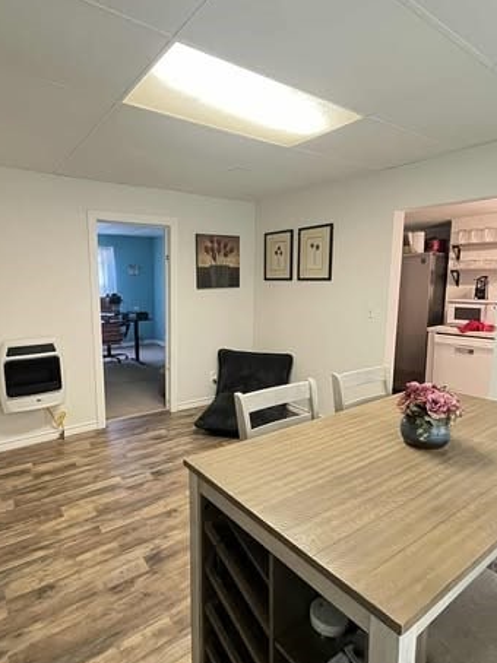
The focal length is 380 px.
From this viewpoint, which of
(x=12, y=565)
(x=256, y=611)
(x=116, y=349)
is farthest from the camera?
(x=116, y=349)

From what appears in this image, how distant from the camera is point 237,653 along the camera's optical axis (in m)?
1.19

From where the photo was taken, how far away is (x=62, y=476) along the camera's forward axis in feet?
9.01

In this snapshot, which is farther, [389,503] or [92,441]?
[92,441]

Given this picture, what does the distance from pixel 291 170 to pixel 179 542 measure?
2.92 metres

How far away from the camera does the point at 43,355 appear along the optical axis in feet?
10.1

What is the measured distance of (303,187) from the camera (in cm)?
400

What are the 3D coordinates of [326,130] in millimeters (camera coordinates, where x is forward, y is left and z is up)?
(2469, -480, 1265)

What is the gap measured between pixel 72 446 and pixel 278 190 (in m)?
3.24

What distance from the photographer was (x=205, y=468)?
4.13 feet

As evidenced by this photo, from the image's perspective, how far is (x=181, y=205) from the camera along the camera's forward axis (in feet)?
13.2

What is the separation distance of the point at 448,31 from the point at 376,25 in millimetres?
284

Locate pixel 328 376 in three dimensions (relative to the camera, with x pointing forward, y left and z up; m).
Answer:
(4.00, -0.80, -0.46)

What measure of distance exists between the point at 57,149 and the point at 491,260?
4.77 metres

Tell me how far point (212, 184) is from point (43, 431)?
281cm

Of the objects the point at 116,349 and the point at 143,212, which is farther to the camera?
the point at 116,349

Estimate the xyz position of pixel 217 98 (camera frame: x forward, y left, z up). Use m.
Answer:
(2.19, 0.19, 1.33)

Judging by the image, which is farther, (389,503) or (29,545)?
(29,545)

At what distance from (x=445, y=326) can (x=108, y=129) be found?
4.22 m

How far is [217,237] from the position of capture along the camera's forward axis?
14.2 feet

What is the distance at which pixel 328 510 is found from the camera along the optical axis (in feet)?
3.48

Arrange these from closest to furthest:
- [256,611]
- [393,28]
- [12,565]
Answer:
[256,611] → [393,28] → [12,565]

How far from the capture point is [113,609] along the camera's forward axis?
1.66 meters
